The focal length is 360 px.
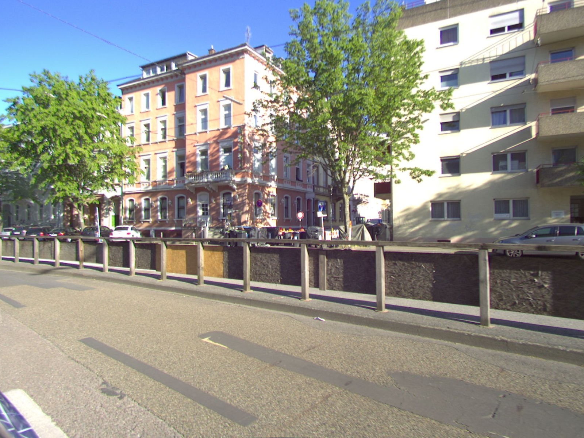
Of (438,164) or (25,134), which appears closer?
(438,164)

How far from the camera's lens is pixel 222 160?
31.1m

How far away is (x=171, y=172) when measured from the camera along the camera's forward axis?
3447 centimetres

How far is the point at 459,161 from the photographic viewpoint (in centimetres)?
2358

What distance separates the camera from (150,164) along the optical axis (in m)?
35.8

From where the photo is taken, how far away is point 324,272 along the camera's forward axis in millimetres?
6186

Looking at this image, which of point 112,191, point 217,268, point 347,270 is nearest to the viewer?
point 347,270

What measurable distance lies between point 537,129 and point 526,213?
4739 millimetres

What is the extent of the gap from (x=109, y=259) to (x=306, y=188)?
3019 cm

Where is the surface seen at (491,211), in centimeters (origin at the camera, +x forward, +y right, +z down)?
(2260, 1217, -47)

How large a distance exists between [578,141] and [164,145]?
31.8m

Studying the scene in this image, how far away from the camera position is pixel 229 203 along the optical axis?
27800mm

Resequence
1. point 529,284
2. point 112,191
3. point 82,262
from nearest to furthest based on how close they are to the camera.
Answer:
point 529,284 → point 82,262 → point 112,191

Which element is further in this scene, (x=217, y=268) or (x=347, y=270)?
(x=217, y=268)

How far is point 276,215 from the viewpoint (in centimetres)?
3399

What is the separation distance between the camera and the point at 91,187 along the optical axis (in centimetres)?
3325

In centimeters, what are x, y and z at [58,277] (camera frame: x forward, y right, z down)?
(1106, -719, 175)

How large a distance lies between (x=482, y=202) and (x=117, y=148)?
98.7 feet

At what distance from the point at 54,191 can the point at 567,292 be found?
135 feet

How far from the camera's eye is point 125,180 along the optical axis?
3350 cm

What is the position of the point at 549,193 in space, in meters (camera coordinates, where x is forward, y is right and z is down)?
(21.30, 14.76, -1.44)

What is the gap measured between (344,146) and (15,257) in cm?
1533

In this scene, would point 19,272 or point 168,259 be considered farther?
point 19,272
